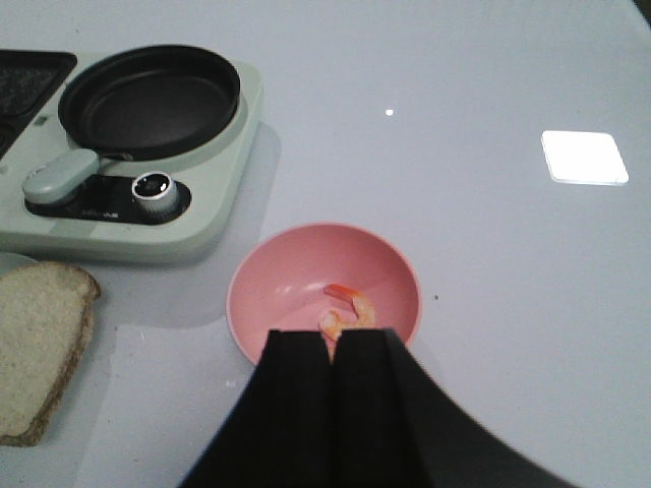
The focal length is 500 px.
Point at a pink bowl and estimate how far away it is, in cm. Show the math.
Position in the image: (277, 287)
Edge pixels: (227, 301), (415, 276)
Size in pixels = √((415 − 227)² + (301 − 276)²) = 190 px
Physical size ≈ 13.3 cm
Distance = focal length × physical size ÷ size in pixels = 500 × 13.3 ÷ 190 = 35.0 cm
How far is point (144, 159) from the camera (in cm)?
43.6
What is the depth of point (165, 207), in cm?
39.6
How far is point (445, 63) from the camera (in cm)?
63.0
